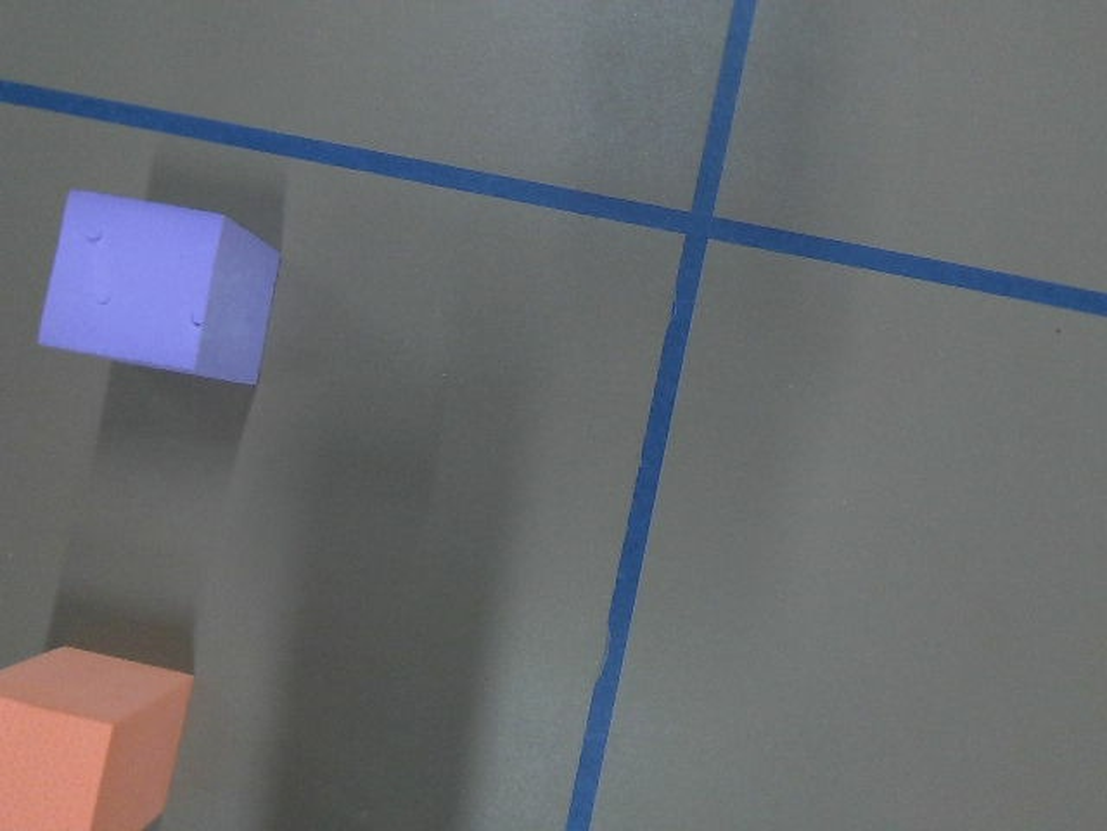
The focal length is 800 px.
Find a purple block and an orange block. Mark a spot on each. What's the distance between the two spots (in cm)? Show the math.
Purple block: at (163, 286), depth ≈ 29.9 cm
Orange block: at (90, 722), depth ≈ 28.7 cm
Offset in the image plane ≈ 16.1 cm
Depth offset = 29.9 - 28.7 = 1.2 cm
Total distance = √(offset in the image plane² + depth offset²) = √(16.1² + 1.2²) = 16.1 cm
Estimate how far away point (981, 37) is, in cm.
35.8
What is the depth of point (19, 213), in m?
0.363
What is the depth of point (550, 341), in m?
0.356
